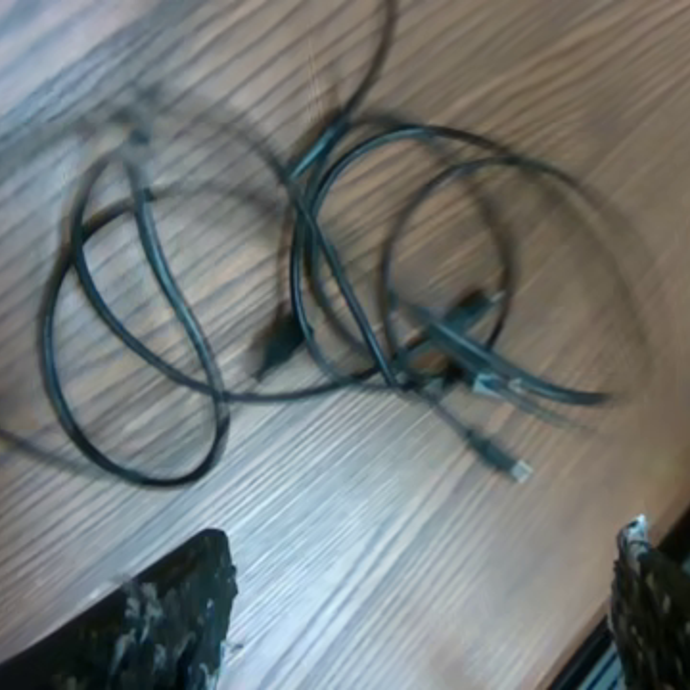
<question>Question for the scene: gripper goes 10 centimetres ahead in its facing direction — is the small plug at (286, 338) still beyond it? Yes or no?</question>
<answer>yes</answer>
<question>State whether the small plug at (286, 338) appears left or right of the gripper.</question>
<answer>left</answer>
